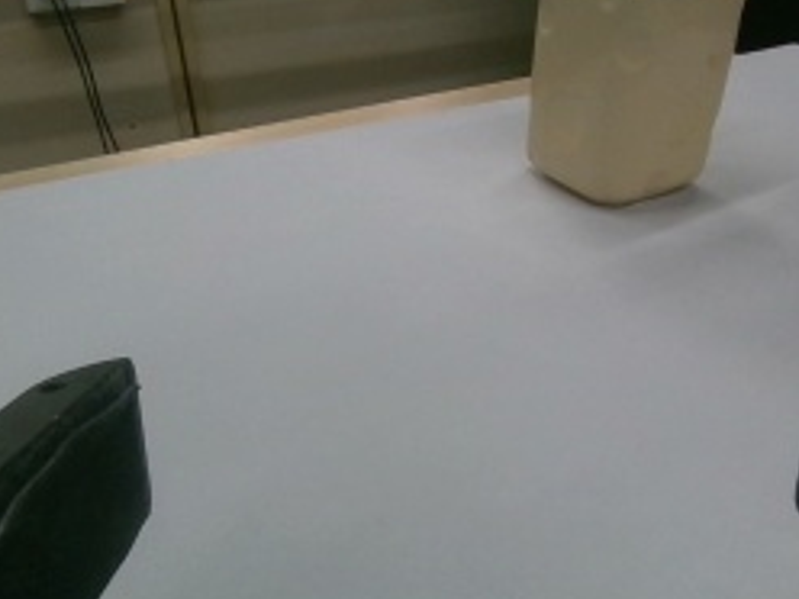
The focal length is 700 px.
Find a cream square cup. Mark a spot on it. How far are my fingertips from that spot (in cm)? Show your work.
Where the fingertips would meet: at (463, 385), depth ≈ 11.4 cm
Cream square cup: at (633, 40), depth ≈ 32.1 cm
Forward = object depth - fingertip depth = 32.1 - 11.4 = 20.7 cm
Right of the fingertips ≈ 9.6 cm
Down from the fingertips ≈ -14.5 cm
Distance = √(forward² + right² + down²) = √(20.7² + 9.6² + (-14.5)²) = 27.0 cm
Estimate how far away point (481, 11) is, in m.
1.756
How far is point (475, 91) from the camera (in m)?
0.622
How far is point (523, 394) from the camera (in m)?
0.253
